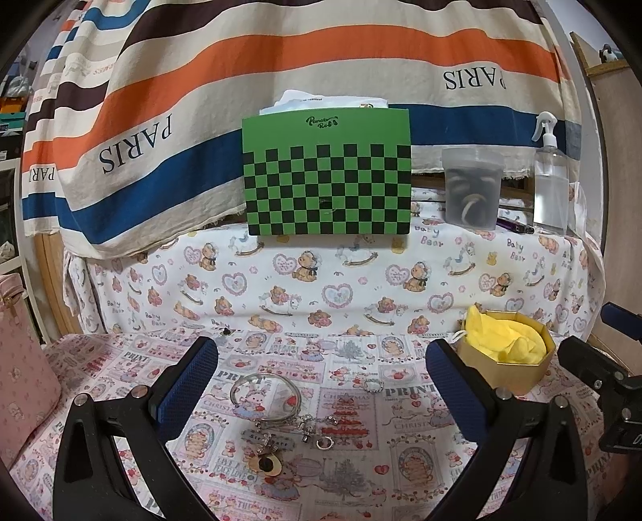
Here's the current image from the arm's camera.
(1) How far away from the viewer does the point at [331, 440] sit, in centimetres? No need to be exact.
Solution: about 16 centimetres
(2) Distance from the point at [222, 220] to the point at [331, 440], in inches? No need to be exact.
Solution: about 12 inches
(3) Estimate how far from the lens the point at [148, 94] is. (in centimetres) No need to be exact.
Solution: about 21 centimetres
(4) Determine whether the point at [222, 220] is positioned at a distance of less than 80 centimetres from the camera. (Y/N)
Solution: Y
